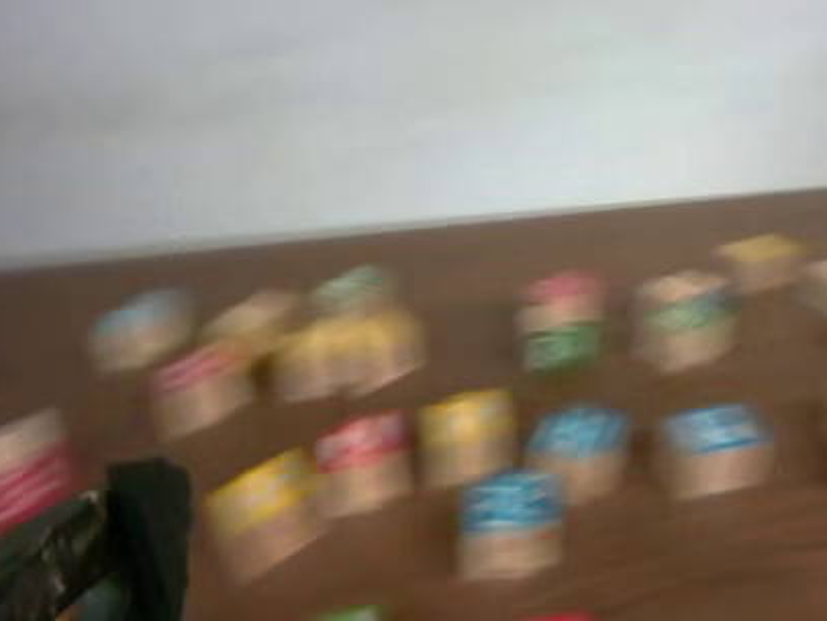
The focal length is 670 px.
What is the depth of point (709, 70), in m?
0.646
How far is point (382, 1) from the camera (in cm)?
54.6
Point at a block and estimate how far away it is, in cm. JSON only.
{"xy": [509, 542], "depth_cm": 28.6}
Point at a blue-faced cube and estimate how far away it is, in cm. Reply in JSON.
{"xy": [578, 440], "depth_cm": 33.1}
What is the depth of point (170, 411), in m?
0.376
